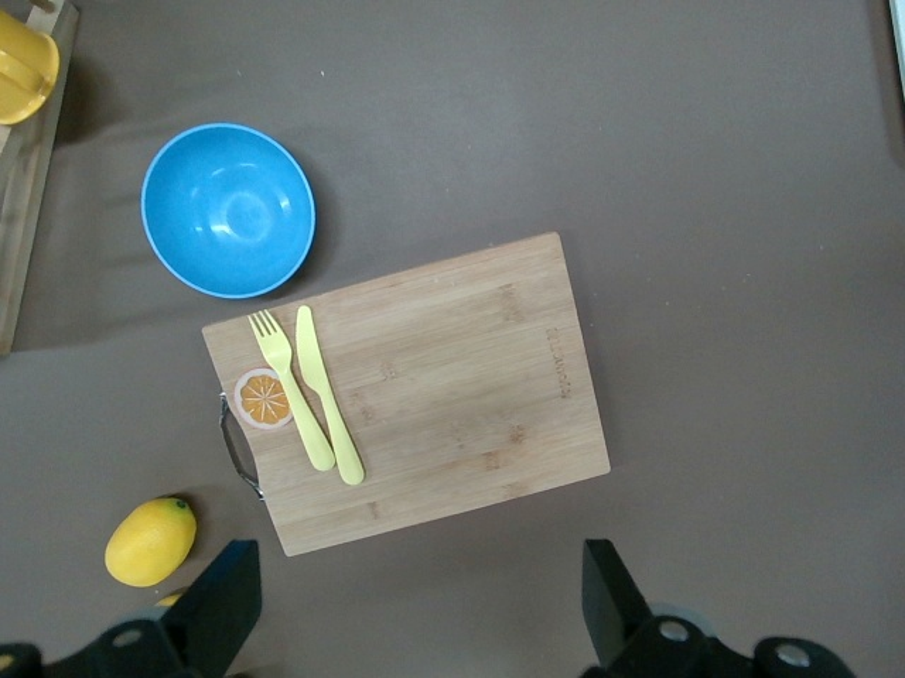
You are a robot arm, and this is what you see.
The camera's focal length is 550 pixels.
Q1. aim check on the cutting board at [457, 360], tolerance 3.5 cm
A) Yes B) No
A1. A)

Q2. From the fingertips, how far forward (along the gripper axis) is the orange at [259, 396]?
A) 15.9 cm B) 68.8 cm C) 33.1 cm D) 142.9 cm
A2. C)

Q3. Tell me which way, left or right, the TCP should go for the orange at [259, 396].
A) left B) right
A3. A)

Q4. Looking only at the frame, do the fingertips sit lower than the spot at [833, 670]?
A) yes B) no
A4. B)

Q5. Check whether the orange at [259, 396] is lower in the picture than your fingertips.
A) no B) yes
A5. A)

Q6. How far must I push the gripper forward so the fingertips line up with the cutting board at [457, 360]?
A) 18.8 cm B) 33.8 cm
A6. B)

